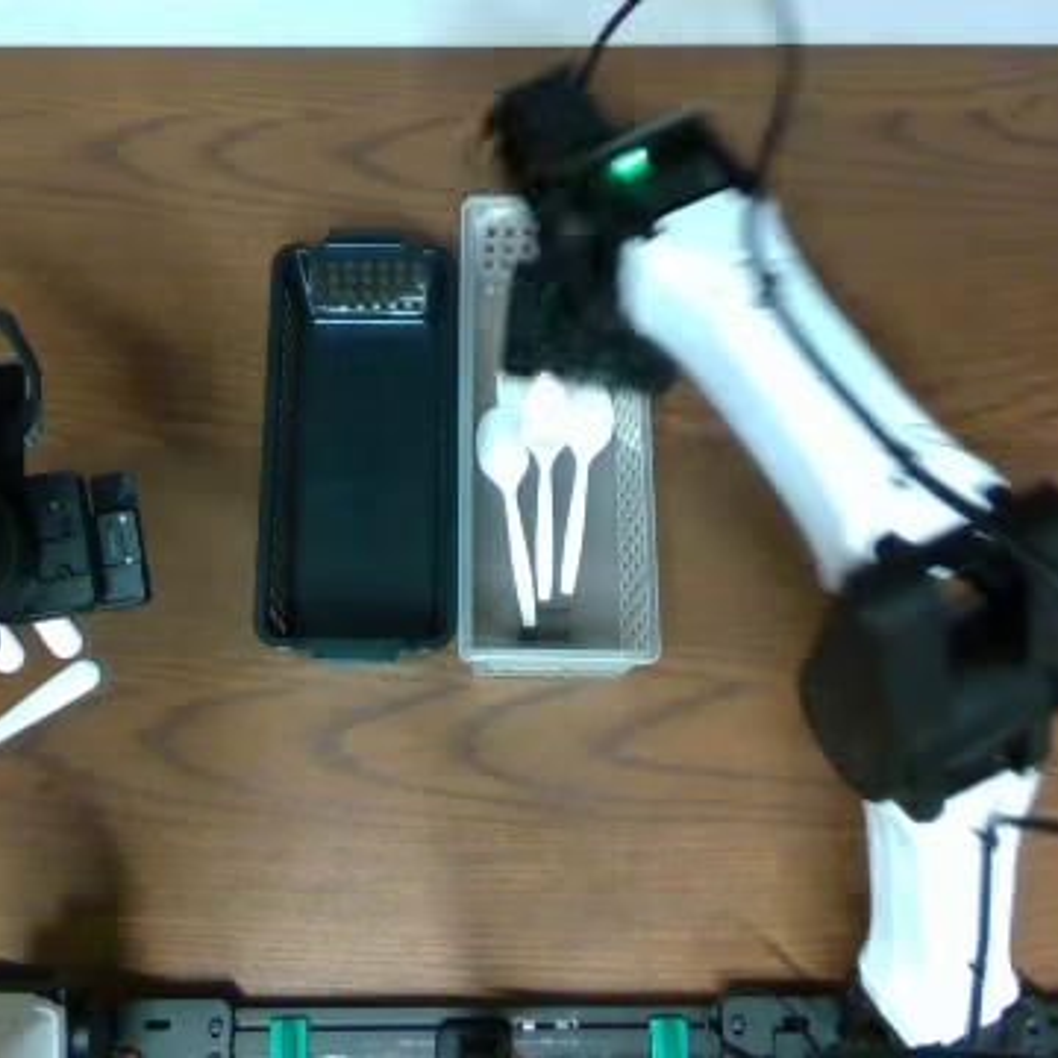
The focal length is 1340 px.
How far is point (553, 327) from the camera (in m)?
0.758
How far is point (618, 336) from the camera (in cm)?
71.3
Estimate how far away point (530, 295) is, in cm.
76.8
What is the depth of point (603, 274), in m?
0.638
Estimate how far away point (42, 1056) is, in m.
0.655
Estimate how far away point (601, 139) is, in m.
0.651
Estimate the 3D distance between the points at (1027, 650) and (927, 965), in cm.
18.4
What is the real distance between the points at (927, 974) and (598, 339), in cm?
35.2
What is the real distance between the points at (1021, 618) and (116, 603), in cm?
39.5
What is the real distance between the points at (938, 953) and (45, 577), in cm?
44.6
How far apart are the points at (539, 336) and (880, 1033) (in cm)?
41.4
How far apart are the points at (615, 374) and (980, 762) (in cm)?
31.1
